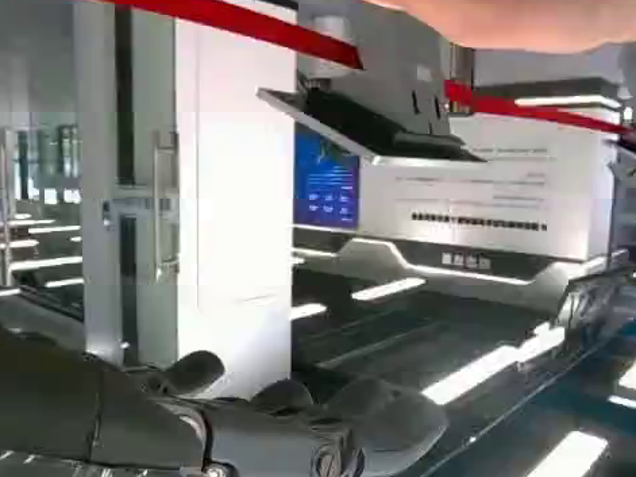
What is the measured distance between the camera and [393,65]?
118.9 centimetres

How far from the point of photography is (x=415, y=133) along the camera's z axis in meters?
1.21

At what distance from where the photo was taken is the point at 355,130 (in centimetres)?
117.8

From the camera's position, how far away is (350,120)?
1181 millimetres

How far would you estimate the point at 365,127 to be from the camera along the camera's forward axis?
118.9 centimetres

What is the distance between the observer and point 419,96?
1.21 metres
